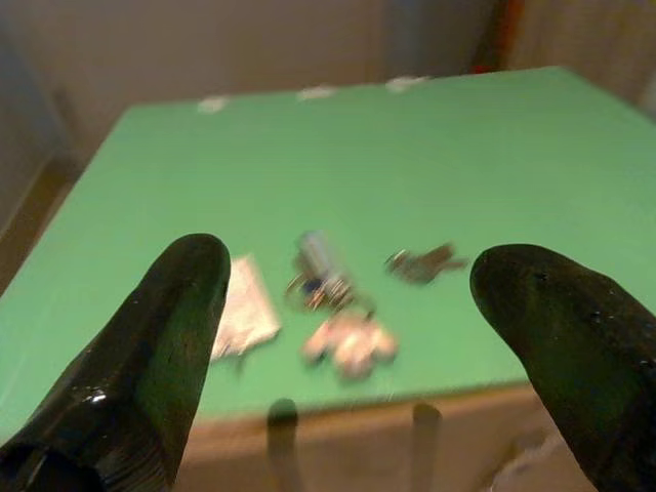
Say the depth of pixel <441, 470>. I need it in inches. Reply in plain English. Answer: The camera is 11.6 inches from pixel <441, 470>.
Say the depth of pixel <40, 256>. I need it in inches. Reply in plain English. Answer: The camera is 13.4 inches from pixel <40, 256>.
Say the depth of pixel <455, 392>. I need it in inches. Reply in plain English. Answer: The camera is 9.2 inches from pixel <455, 392>.
Say the depth of pixel <452, 437>. I need it in inches. Reply in plain English. Answer: The camera is 10.0 inches from pixel <452, 437>.
Say the depth of pixel <601, 325>. I need it in inches. Reply in plain English. Answer: The camera is 2.6 inches from pixel <601, 325>.
Say the depth of pixel <450, 373>. I need it in inches. Reply in plain English. Answer: The camera is 9.4 inches from pixel <450, 373>.
Range to pixel <490, 147>, in inches? Reply in plain English. Answer: The camera is 16.8 inches from pixel <490, 147>.
Straight-line distance, pixel <490, 147> to pixel <441, 470>, in inches? Reply in plain English. Answer: Straight line: 11.9 inches.
